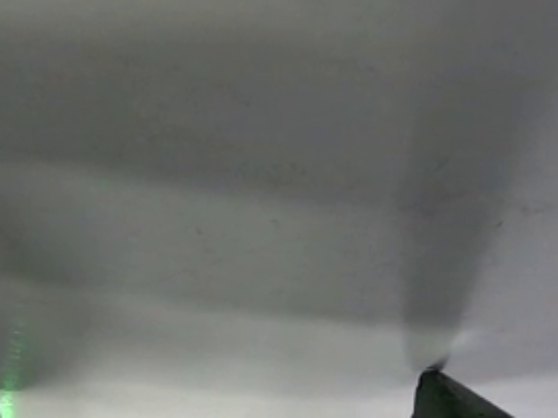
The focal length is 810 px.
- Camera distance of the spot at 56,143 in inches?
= 3.1
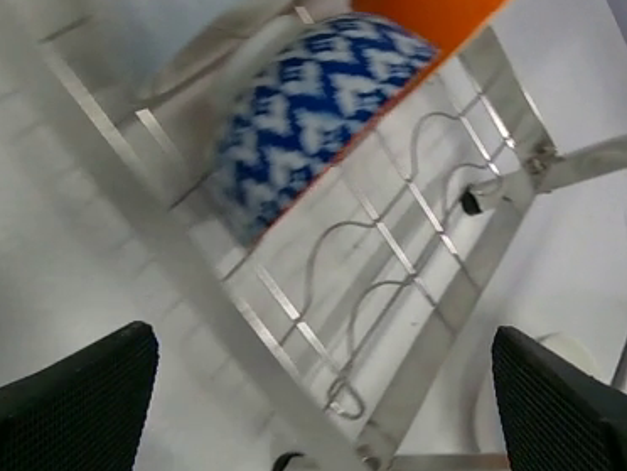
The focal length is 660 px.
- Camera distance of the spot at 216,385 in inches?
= 12.7
